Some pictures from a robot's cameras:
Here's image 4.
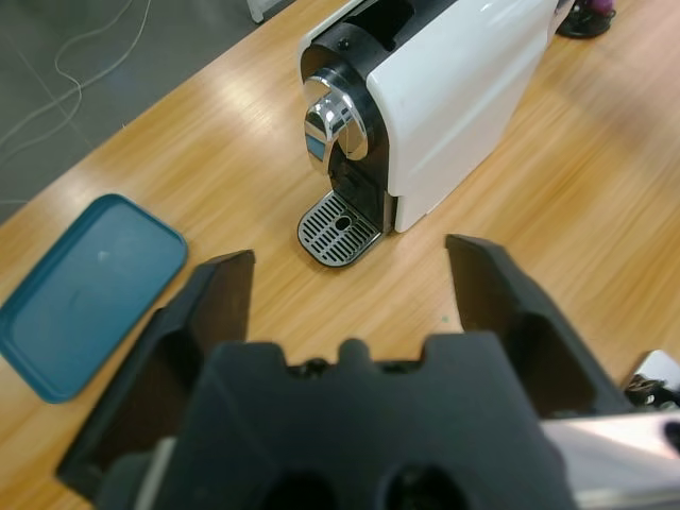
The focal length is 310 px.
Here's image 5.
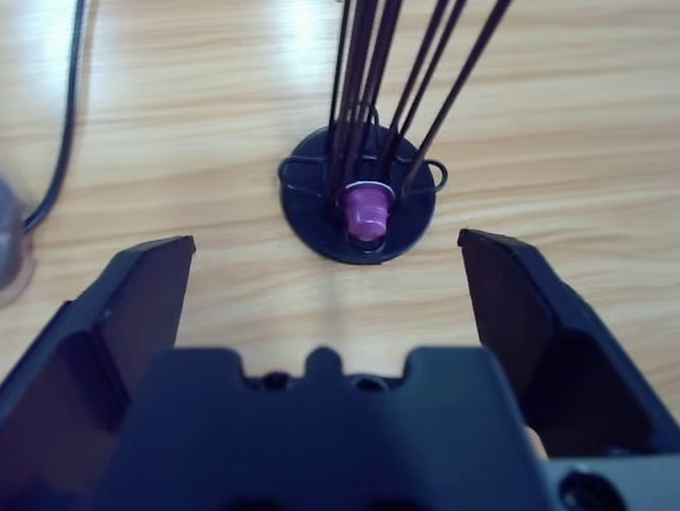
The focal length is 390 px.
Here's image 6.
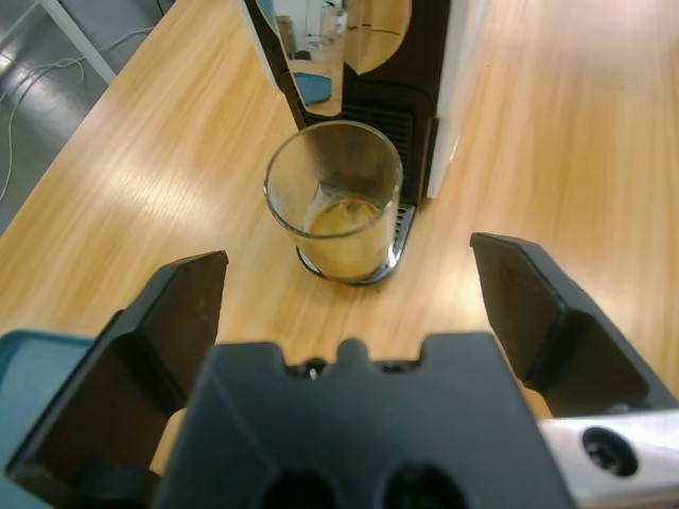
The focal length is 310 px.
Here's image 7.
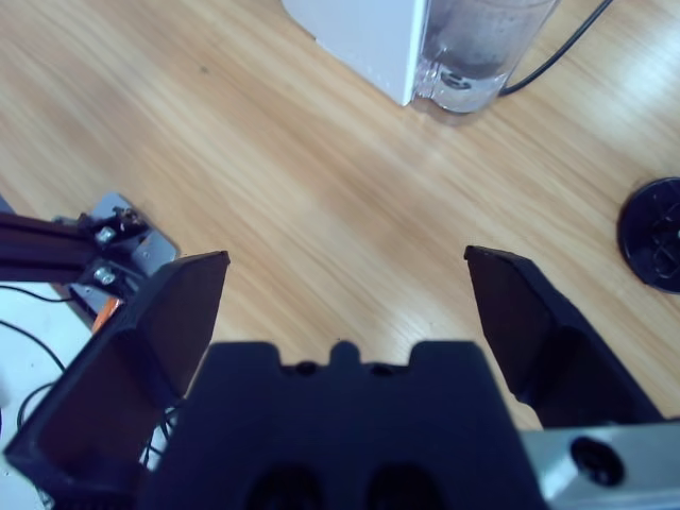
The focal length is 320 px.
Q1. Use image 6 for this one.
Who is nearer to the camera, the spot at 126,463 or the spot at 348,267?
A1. spot at 126,463

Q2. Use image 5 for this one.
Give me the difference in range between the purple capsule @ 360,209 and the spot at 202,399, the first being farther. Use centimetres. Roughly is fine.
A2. 18

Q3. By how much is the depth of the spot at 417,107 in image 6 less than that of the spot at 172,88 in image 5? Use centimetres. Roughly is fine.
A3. 13

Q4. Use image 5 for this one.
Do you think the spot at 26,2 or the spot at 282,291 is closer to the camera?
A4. spot at 282,291

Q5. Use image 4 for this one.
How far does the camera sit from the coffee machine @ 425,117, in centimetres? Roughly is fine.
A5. 21

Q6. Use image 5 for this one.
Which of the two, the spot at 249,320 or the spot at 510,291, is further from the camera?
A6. spot at 249,320

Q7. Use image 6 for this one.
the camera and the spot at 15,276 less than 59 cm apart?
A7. yep

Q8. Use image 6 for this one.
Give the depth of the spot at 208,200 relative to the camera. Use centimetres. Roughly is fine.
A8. 30

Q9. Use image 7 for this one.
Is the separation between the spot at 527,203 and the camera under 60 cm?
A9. yep

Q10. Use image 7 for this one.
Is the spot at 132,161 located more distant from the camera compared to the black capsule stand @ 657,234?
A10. yep

